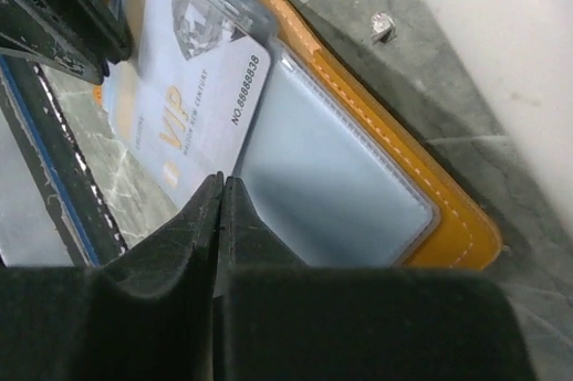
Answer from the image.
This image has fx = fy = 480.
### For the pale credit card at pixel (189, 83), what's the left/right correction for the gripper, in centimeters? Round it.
left 1cm

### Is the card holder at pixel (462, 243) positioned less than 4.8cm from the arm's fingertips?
no

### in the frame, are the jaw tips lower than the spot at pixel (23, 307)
no

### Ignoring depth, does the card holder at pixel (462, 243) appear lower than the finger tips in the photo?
yes

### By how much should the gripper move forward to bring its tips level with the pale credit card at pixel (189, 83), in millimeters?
28mm

